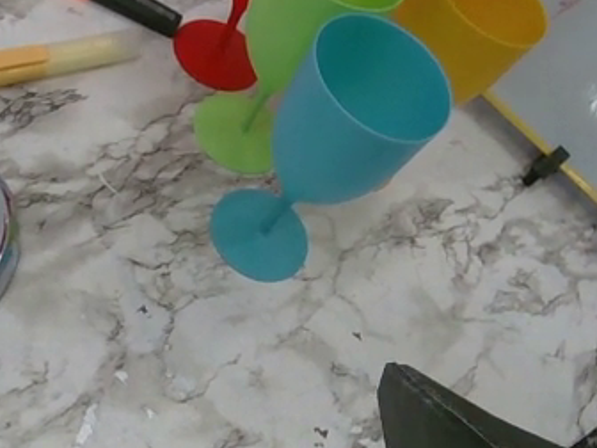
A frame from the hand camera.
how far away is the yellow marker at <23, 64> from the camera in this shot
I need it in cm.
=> 47.9 cm
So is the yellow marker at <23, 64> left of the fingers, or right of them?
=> left
